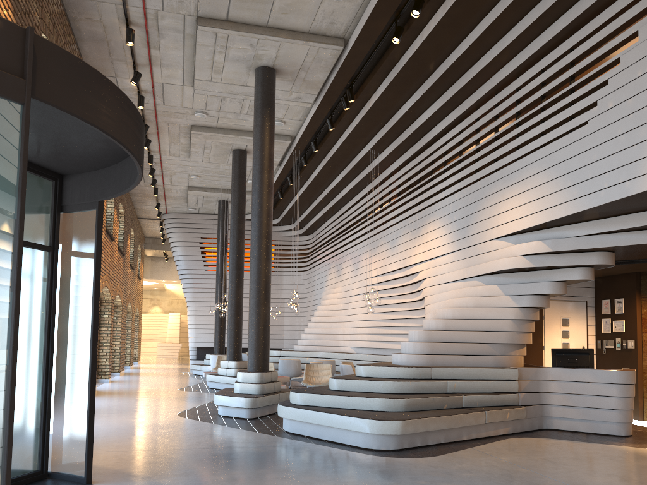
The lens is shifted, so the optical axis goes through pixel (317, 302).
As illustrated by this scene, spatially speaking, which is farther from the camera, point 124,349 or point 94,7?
point 124,349

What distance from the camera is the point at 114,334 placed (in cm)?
1795

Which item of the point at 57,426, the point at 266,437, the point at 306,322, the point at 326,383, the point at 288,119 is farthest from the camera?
the point at 306,322

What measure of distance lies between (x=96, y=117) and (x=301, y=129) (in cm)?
1014

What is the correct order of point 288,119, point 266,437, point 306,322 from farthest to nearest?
point 306,322
point 288,119
point 266,437

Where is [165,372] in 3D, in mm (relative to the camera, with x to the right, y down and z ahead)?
(-5371, 2484, 19709)

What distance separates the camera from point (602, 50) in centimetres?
656

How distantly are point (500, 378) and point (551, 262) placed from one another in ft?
5.86

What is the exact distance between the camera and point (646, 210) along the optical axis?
22.0ft

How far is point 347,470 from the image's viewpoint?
17.8 ft

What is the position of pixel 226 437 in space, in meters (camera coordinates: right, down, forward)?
(-1.16, 1.72, 7.12)

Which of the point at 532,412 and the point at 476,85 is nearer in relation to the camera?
the point at 532,412

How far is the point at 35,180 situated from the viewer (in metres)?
4.81

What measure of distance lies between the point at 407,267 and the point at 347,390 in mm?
5036

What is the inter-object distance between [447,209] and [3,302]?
869 cm

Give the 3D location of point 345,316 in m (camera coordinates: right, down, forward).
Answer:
(0.83, 0.41, 16.29)

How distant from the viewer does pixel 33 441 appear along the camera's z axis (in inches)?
189

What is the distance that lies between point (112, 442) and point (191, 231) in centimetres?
1617

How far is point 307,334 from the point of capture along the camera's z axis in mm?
17236

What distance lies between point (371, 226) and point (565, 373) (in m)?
7.25

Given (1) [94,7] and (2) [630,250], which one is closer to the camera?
(2) [630,250]

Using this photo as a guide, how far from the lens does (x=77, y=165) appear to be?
4.78 meters

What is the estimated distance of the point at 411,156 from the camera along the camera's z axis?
11946mm
